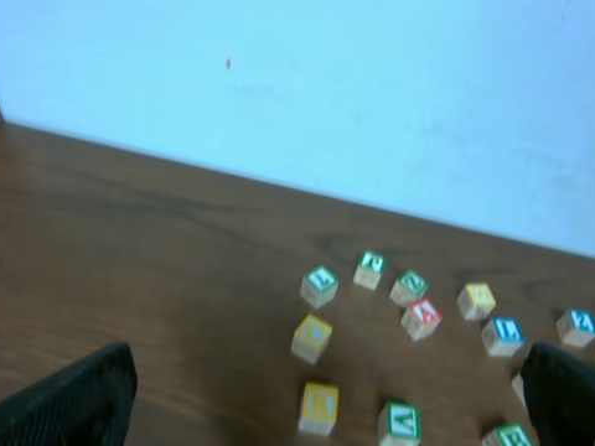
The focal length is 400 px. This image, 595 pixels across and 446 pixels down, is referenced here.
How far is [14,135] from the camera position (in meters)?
0.62

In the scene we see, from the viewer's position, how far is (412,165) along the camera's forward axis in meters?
0.56

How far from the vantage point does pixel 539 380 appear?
81 millimetres

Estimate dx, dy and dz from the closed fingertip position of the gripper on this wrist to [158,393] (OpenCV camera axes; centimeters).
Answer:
(-13.2, 12.1, 27.8)

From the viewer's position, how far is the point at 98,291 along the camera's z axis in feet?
1.46

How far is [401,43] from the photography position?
46.3 cm

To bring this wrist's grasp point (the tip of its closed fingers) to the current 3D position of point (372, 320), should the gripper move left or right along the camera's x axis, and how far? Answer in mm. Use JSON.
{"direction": "right", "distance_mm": 81}

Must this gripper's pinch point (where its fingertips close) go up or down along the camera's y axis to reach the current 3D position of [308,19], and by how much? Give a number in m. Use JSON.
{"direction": "up", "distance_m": 0.271}

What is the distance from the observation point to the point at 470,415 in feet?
1.28

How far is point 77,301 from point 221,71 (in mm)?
322

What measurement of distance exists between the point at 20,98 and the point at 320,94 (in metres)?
0.45

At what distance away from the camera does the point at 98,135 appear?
0.64 meters

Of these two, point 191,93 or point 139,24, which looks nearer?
point 139,24

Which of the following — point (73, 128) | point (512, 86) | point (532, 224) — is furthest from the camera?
point (73, 128)

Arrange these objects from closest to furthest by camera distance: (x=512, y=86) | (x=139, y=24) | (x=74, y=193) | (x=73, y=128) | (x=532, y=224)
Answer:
(x=512, y=86)
(x=139, y=24)
(x=74, y=193)
(x=532, y=224)
(x=73, y=128)

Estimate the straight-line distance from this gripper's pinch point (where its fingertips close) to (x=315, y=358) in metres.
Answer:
0.33

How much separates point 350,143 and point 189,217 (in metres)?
0.24

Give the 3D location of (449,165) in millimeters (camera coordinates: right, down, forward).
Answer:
(213, -81, 550)

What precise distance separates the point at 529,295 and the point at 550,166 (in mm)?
178

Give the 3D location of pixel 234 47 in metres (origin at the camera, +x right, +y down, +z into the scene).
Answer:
(-0.077, -0.218, 0.507)

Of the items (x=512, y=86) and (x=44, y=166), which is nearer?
(x=512, y=86)

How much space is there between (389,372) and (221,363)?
0.17 meters

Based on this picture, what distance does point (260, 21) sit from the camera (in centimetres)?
48.0

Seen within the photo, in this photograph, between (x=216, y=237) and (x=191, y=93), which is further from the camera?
(x=191, y=93)

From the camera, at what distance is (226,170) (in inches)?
24.76

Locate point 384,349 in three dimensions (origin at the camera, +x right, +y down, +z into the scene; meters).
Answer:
(0.096, 0.139, 0.434)

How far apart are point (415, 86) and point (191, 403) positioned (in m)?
0.43
